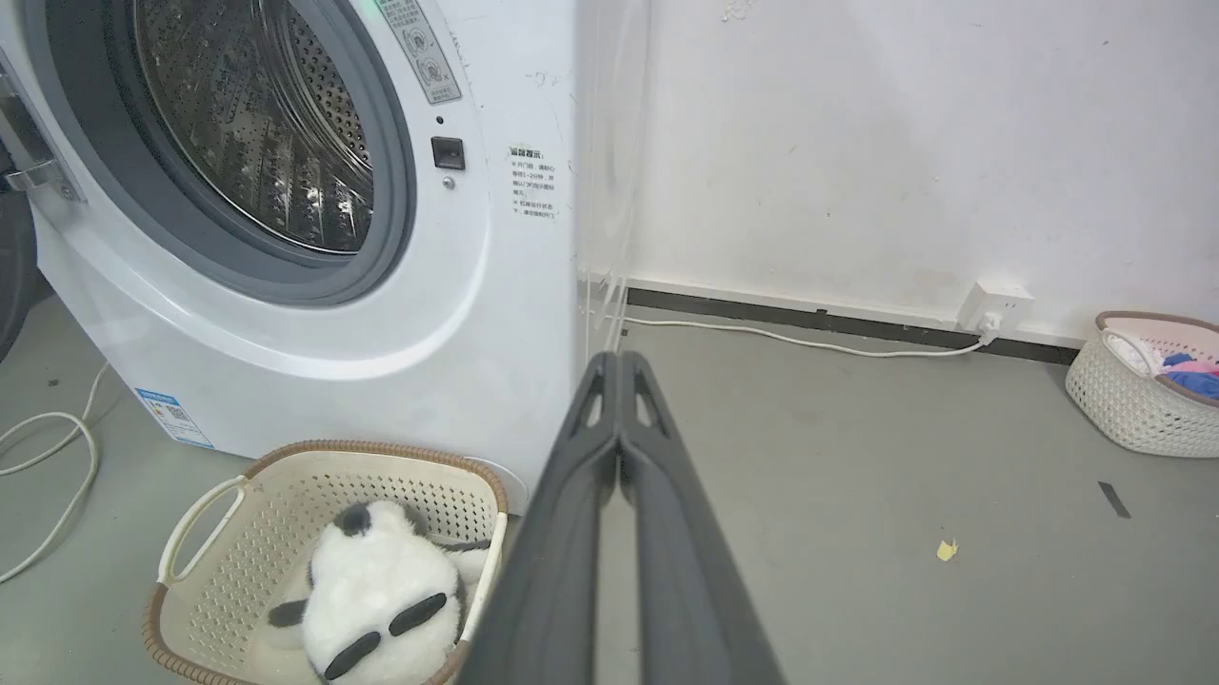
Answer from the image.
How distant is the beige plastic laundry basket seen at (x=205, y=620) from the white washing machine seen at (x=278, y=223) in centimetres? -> The estimated distance from the beige plastic laundry basket seen at (x=205, y=620) to the white washing machine seen at (x=278, y=223) is 42.4 centimetres.
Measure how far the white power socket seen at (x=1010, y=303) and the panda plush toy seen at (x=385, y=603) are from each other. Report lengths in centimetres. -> The segment joining the white power socket seen at (x=1010, y=303) and the panda plush toy seen at (x=385, y=603) has a length of 106.5 centimetres.
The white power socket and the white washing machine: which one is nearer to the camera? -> Depth-wise, of the white power socket and the white washing machine, the nearer is the white washing machine.
